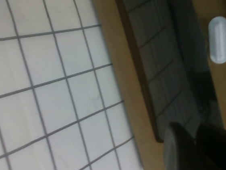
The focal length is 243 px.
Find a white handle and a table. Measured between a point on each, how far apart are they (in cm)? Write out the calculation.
White handle: at (218, 38), depth ≈ 21.0 cm
Table: at (31, 94), depth ≈ 23.0 cm
Gap in the image plane ≈ 17.2 cm
Depth gap = 23.0 - 21.0 = 2.0 cm
Distance = √(gap in the image plane² + depth gap²) = √(17.2² + 2.0²) = 17.3 cm
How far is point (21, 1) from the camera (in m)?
0.236
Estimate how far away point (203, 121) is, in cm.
24.1
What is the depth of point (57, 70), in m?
0.251
